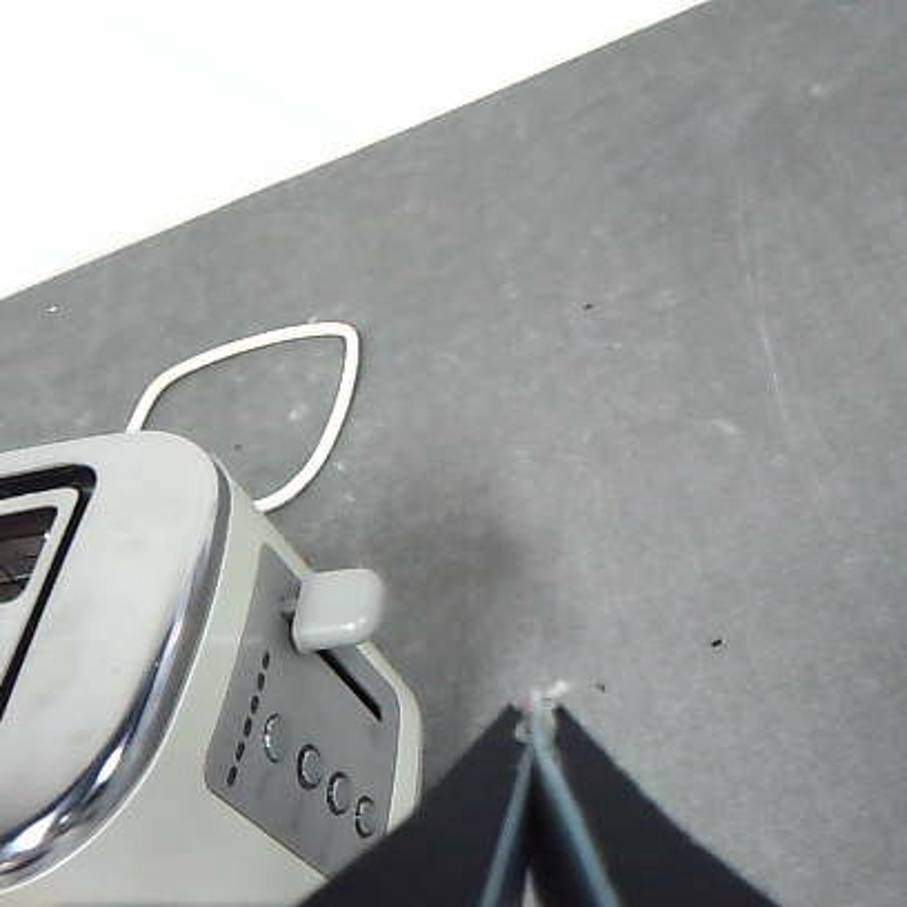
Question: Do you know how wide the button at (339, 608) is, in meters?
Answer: 0.029 m

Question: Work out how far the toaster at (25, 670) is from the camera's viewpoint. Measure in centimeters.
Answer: 27.2 cm

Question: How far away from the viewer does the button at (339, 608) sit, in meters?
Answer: 0.321 m

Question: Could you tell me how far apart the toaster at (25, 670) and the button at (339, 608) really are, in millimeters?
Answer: 90 mm

